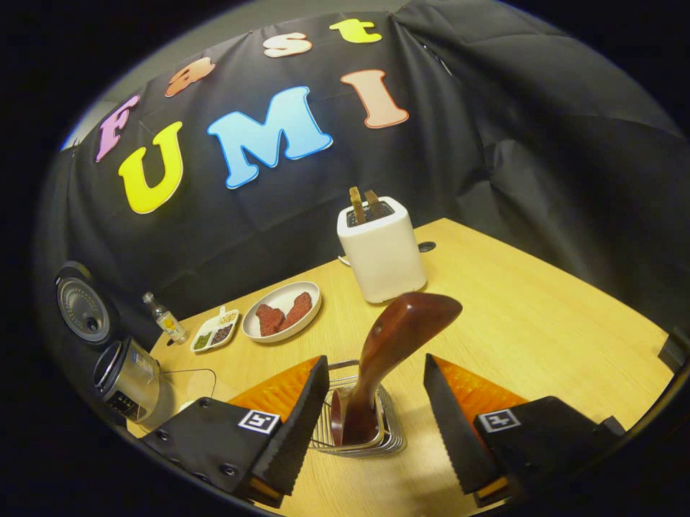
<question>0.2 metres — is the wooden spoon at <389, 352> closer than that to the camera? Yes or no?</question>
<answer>yes</answer>
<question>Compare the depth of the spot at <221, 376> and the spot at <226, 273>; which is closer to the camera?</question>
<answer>the spot at <221, 376></answer>
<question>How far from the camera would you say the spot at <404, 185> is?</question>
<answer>0.775 metres</answer>
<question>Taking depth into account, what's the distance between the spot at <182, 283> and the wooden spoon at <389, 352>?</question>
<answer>0.894 metres</answer>
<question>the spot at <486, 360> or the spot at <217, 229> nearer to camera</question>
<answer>the spot at <486, 360></answer>
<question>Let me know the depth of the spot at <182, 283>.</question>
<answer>0.705 metres</answer>
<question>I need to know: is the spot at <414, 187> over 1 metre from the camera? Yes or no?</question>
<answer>no</answer>
